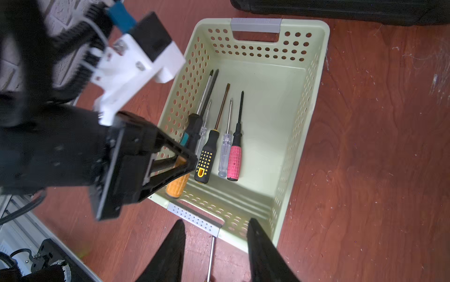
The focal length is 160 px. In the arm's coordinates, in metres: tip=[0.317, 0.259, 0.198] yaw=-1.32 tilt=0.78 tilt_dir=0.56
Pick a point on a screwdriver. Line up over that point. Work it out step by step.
Screwdriver: at (210, 148)
Spot straight below the gripper: (251, 201)
Error right in the picture ≈ -0.069 m
Error up in the picture ≈ 0.085 m
Picture right, in the arm's axes = (cos(yaw), sin(yaw)) = (cos(-1.32), sin(-1.32)) = (0.248, -0.969)
Picture up, in the arm's axes = (-sin(yaw), cos(yaw)) = (0.969, 0.248)
Move = error right × picture right + error up × picture up = -0.069 × (0.248, -0.969) + 0.085 × (0.969, 0.248) = (0.065, 0.088) m
Goal = tip + move = (0.317, 0.259) + (0.065, 0.088) = (0.382, 0.347) m
Length of the move = √(0.065² + 0.088²) = 0.109 m
Already lined up (within 0.02 m)? 0.109 ≥ 0.02, so no
